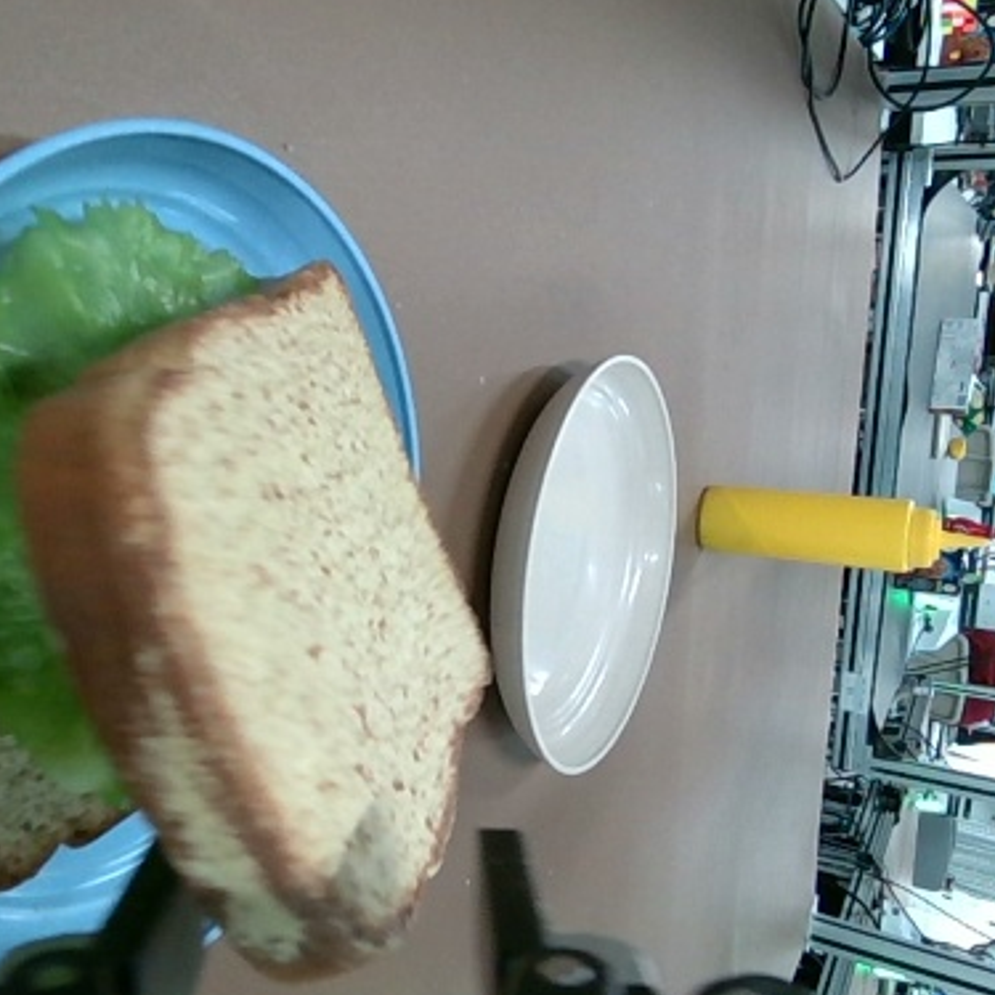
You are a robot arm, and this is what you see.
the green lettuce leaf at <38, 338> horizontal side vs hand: Left
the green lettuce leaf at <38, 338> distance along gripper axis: 3.4 cm
